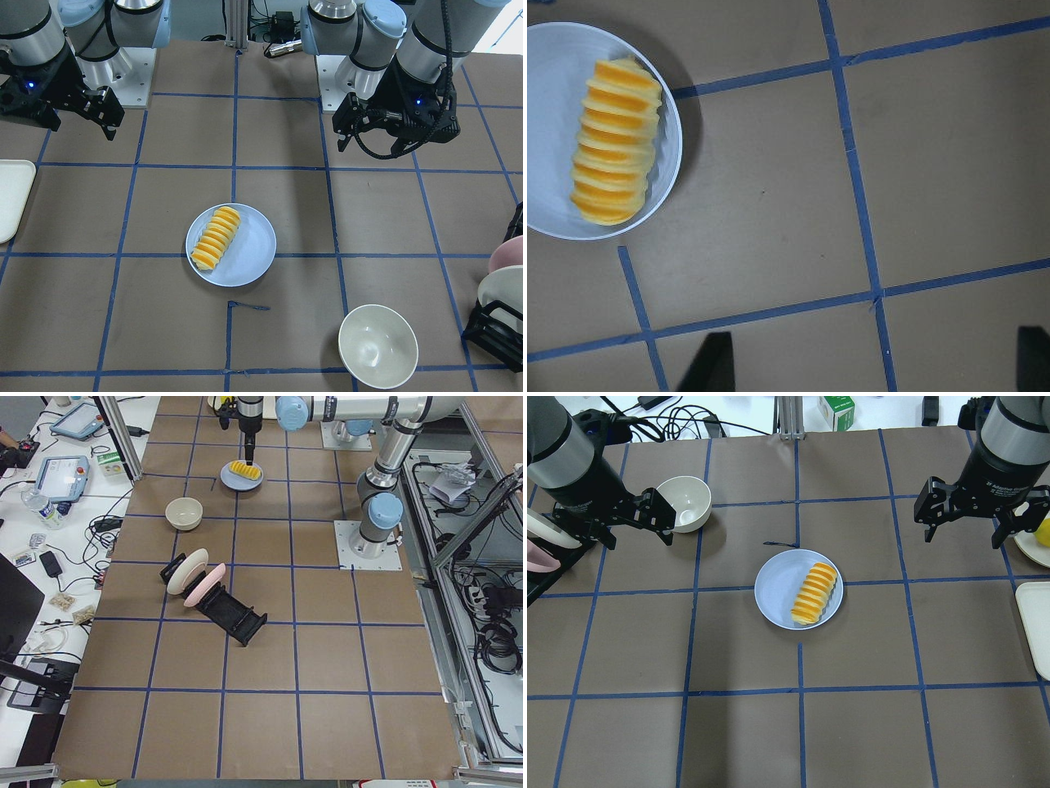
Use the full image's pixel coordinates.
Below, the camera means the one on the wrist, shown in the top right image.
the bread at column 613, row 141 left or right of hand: Left.
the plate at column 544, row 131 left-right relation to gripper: Left.
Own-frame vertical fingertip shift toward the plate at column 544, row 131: Up.
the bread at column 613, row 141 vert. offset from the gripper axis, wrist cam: 5.6 centimeters up.
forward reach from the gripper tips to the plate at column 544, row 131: 29.9 centimeters.
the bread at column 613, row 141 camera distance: 41.1 centimeters.
